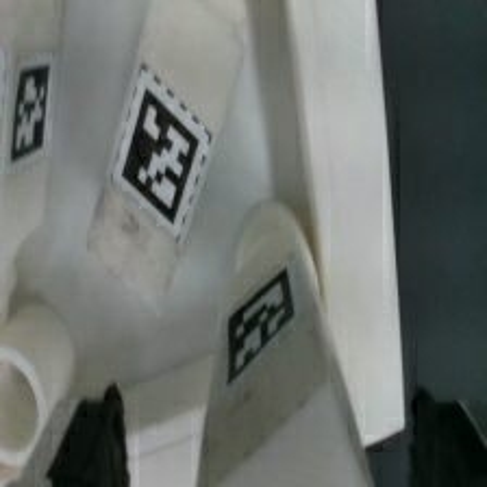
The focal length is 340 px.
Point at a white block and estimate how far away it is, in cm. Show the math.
Position in the image: (185, 70)
Endpoints: (116, 140), (207, 163)
Size in the image = √((207 − 116)² + (163 − 140)²) = 94 px
Real size ≈ 3.2 cm
Distance from the camera = focal length × real size / size in the image = 340 × 3.2 / 94 = 11.6 cm
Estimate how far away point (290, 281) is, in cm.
10.2
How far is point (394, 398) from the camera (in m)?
0.14
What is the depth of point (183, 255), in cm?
16.0
